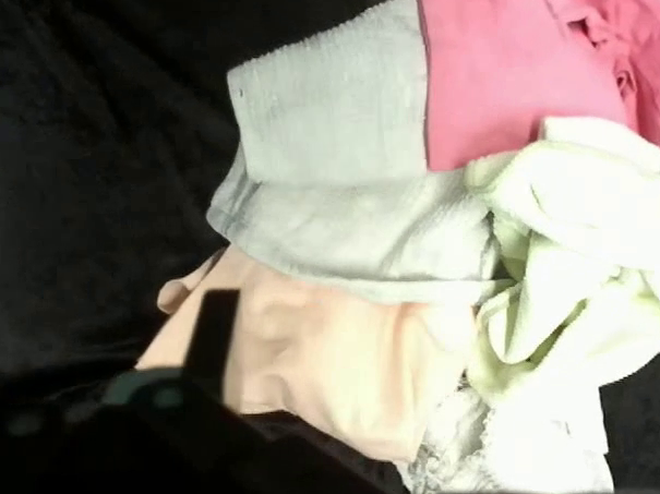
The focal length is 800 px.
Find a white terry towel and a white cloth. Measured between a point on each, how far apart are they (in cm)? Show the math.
White terry towel: pixel (327, 97), depth ≈ 45.6 cm
White cloth: pixel (603, 250), depth ≈ 43.3 cm
Offset in the image plane ≈ 17.2 cm
Depth offset = 45.6 − 43.3 = 2.3 cm
Distance = √(offset in the image plane² + depth offset²) = √(17.2² + 2.3²) = 17.4 cm
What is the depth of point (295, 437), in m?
0.098
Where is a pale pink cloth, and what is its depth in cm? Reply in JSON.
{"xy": [564, 21], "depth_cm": 50.2}
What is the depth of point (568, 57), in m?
0.458
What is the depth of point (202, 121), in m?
0.503
